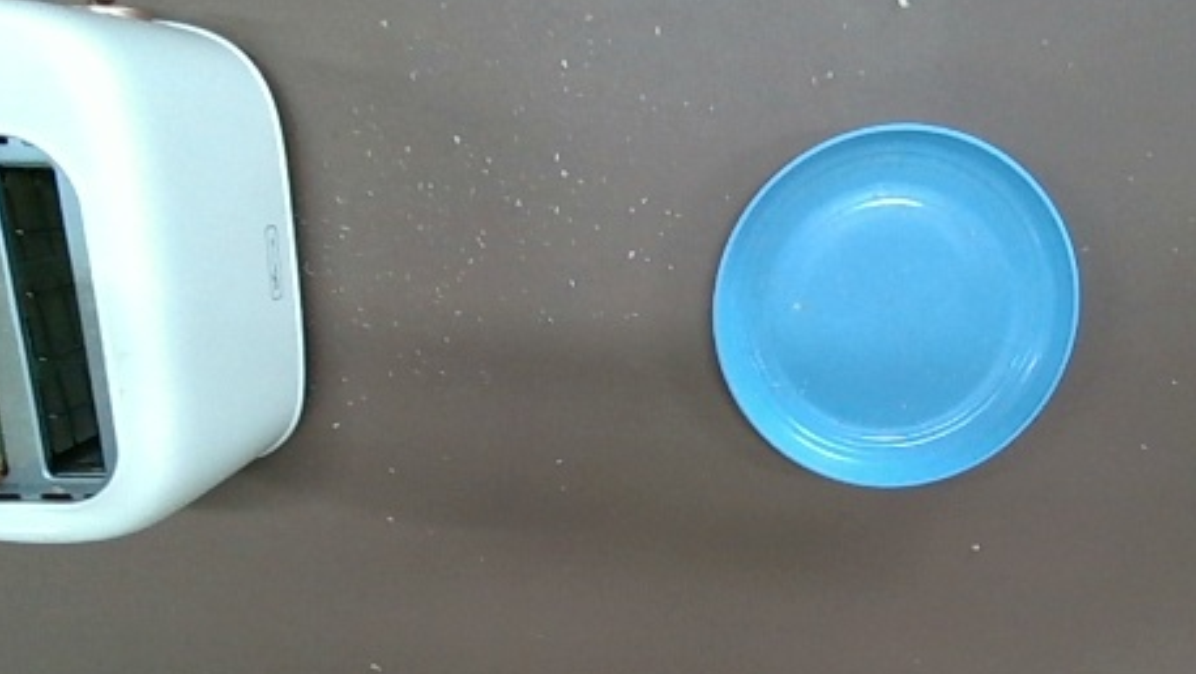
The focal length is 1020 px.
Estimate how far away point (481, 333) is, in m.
0.57
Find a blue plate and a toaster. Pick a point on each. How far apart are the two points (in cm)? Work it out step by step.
Blue plate: at (897, 291), depth ~ 56.1 cm
Toaster: at (103, 142), depth ~ 38.7 cm
Difference in the image plane ~ 34.0 cm
Depth difference = 56.1 - 38.7 = 17.4 cm
Distance = sqrt(difference in the image plane**2 + depth difference**2) = sqrt(34.0**2 + 17.4**2) = 38.2 cm
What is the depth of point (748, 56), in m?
0.53
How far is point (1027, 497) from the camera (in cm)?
60.7
